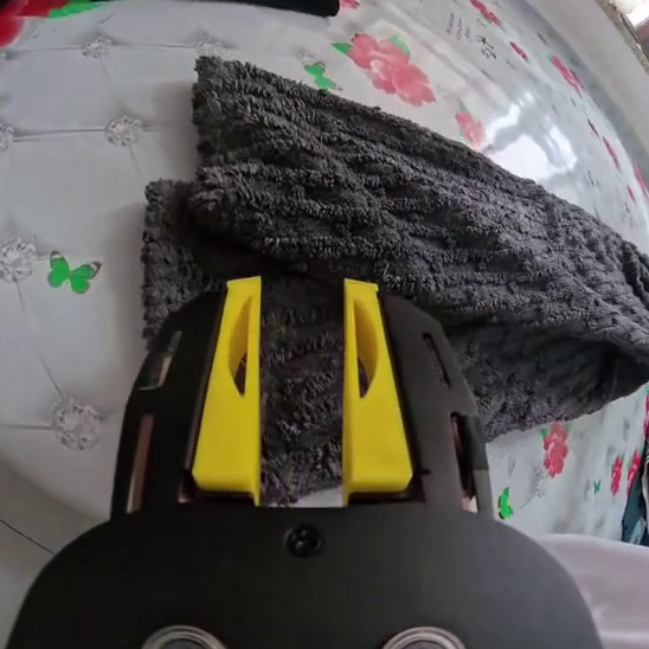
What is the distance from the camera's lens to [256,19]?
0.993 ft

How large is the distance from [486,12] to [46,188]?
1275 mm

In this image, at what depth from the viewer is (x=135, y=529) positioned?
49 millimetres

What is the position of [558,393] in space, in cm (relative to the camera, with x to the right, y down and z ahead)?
(29.0, 9.3, 35.5)

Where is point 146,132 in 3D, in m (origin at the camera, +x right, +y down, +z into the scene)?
(-0.156, -0.163, 0.232)

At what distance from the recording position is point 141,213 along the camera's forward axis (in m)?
0.225

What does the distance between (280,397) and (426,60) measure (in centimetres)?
57.6

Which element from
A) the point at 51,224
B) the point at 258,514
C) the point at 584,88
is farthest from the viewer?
the point at 584,88

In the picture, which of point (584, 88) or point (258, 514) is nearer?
point (258, 514)

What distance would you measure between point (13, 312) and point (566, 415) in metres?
0.569

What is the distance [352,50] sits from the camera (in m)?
0.363

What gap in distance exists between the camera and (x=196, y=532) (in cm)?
5.1

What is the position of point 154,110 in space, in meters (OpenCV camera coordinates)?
(-0.155, -0.190, 0.237)

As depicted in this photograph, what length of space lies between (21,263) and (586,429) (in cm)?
74.1

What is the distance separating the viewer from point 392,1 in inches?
17.91

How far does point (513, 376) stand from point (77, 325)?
0.396m

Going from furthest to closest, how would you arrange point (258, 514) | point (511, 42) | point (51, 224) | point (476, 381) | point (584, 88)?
point (584, 88) → point (511, 42) → point (476, 381) → point (51, 224) → point (258, 514)

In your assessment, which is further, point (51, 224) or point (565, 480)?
point (565, 480)

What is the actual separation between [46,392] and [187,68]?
1.057ft

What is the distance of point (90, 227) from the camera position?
20.5cm

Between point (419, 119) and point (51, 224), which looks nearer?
point (51, 224)

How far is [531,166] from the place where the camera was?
20.15 inches

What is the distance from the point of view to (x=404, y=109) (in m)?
0.379
